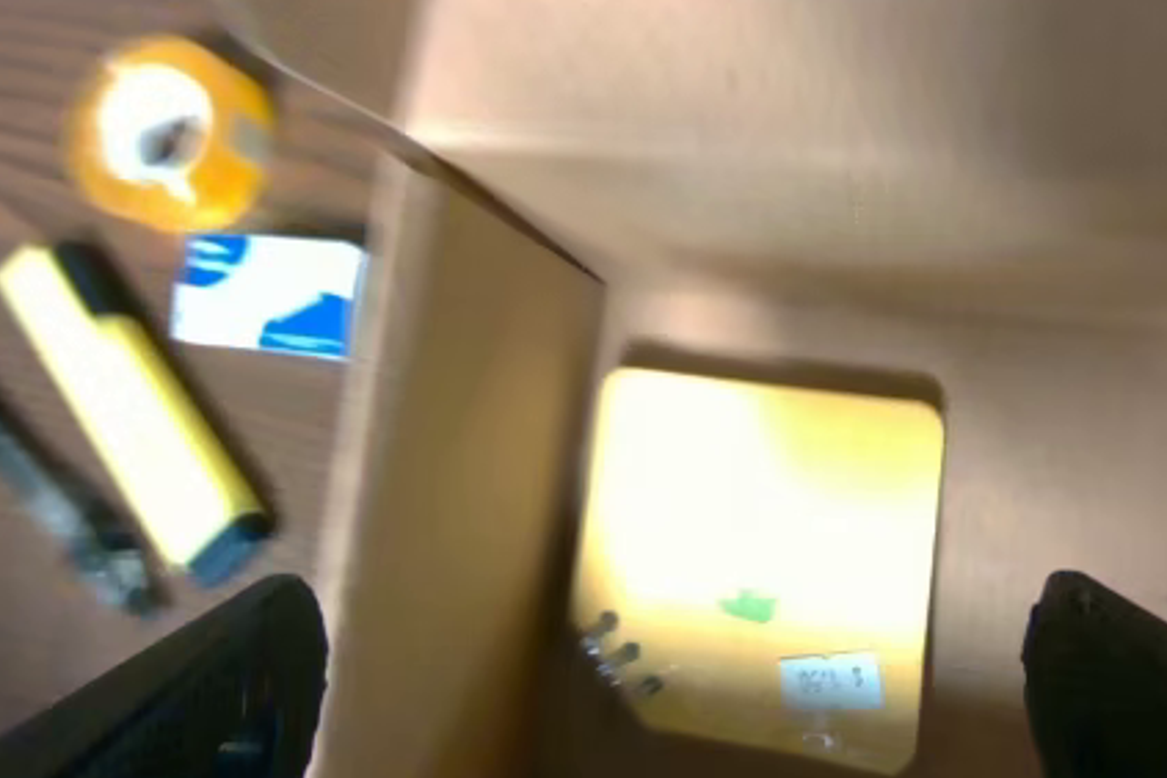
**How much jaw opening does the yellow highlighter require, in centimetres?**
2.9 cm

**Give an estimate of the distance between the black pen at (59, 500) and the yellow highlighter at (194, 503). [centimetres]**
5.2 cm

